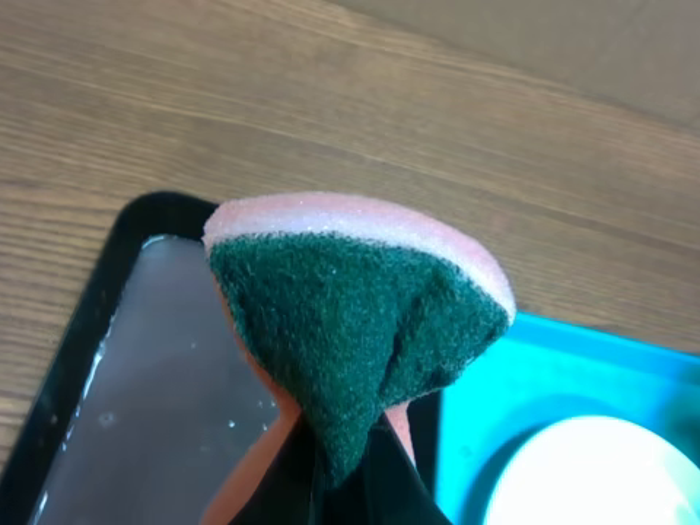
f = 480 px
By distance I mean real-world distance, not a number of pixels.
(1) How far is the point at <251, 385> from the point at <557, 382>? Answer in a sentence.
Solution: The real-world distance between the point at <251, 385> and the point at <557, 382> is approximately 20.3 cm.
(2) Guess how far the point at <435, 22> is from the lens. Answer in a sentence.
Solution: The point at <435, 22> appears at a camera distance of 43.3 cm.
(3) Depth of the point at <557, 382> from the viewer? Answer in a sentence.
Solution: From the viewpoint of this photo, the point at <557, 382> is 31.9 cm away.
(4) How far away from the viewer does the point at <124, 218> sit? Answer in a sentence.
Solution: The point at <124, 218> has a depth from the camera of 24.1 cm.
